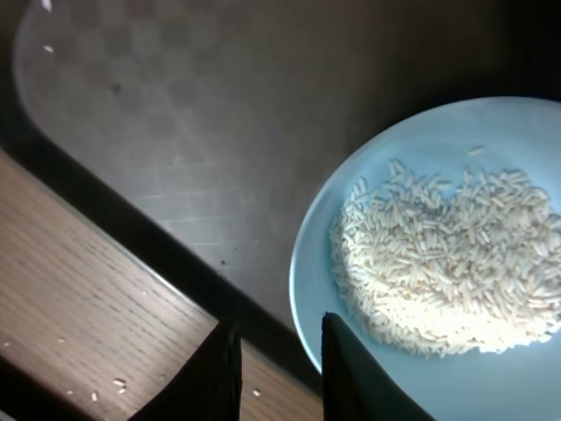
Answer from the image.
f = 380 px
### Which of the spot at (278, 84) and the spot at (158, 282) is at the greater distance from the camera?
The spot at (158, 282)

### Please give distance of the spot at (158, 282) from the spot at (513, 382).
Approx. 16.1 cm

### is the spot at (513, 382) further away than 10 cm from cam
Return a boolean.
True

### I'm checking: the spot at (411, 306) further than 8.6 cm from the camera? Return a boolean.
True

### Distance from camera to the spot at (231, 248): does it exceed 33 cm? Return a boolean.
False

### How far into the scene is the spot at (151, 61), counting from the camera?
Approx. 15.8 cm

### Compute the depth of the spot at (267, 144) in camera coordinates.
Approx. 16.3 cm

